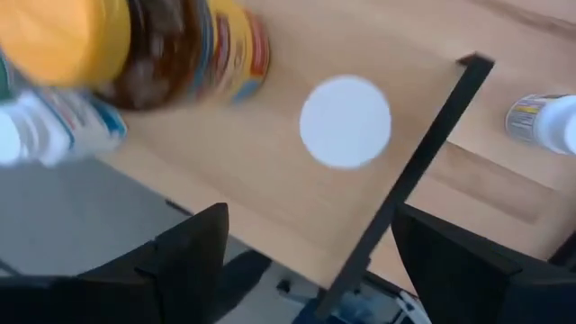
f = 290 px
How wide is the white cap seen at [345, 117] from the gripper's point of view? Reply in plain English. Just about 0.044 m.
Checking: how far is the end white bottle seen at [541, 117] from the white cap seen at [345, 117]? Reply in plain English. It comes to 0.215 m.
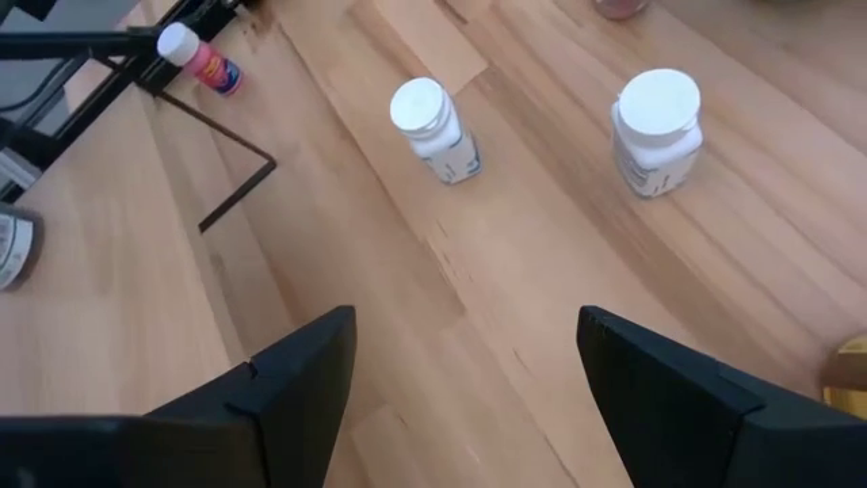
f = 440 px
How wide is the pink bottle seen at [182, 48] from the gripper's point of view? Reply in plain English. Just about 0.036 m.
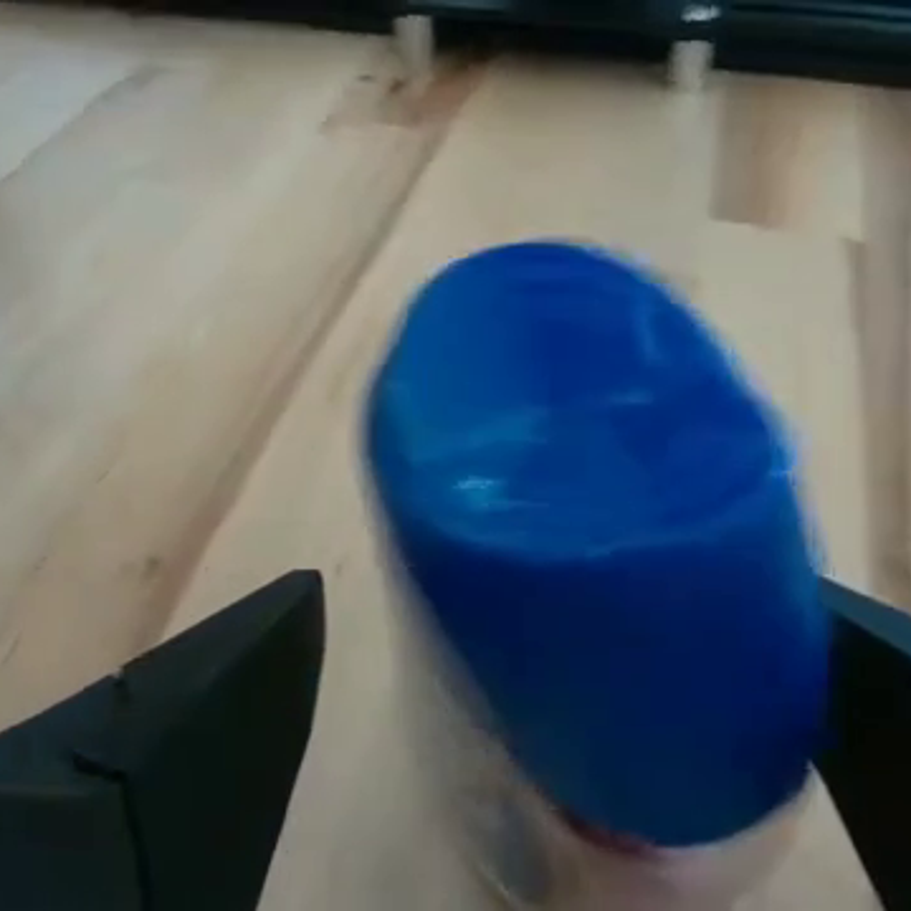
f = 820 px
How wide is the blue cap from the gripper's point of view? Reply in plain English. Just about 0.036 m.
